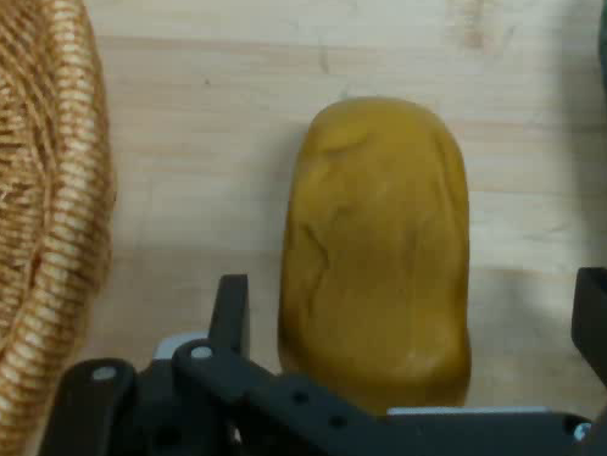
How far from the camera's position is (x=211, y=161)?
242mm

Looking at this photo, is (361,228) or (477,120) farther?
(477,120)

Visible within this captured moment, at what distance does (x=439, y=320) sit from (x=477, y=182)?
0.229 ft

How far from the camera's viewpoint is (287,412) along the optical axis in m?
0.110

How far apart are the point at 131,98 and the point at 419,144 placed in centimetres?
11.0

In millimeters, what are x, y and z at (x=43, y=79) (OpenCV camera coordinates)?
(-83, -48, 235)

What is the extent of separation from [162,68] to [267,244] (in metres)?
0.072

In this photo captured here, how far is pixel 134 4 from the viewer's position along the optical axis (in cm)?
25.7

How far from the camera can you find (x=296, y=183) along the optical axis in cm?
19.0

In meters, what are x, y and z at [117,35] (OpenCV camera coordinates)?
(-0.065, -0.067, 0.255)

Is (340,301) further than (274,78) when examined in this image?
No

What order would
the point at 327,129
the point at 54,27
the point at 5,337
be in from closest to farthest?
1. the point at 54,27
2. the point at 327,129
3. the point at 5,337

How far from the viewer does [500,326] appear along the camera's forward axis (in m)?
0.223

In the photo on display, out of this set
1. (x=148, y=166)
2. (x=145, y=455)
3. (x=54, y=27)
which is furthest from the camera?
(x=148, y=166)

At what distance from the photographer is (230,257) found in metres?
0.235

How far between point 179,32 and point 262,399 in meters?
0.172

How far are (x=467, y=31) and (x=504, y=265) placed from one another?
7.9 centimetres

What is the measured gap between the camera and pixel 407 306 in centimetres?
17.8

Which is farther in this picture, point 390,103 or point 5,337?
point 5,337

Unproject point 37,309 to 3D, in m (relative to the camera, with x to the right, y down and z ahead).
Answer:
(-0.055, 0.017, 0.154)

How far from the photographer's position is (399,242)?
0.181 meters

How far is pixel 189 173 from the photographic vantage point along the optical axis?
0.795 feet

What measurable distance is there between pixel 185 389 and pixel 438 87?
5.80 inches
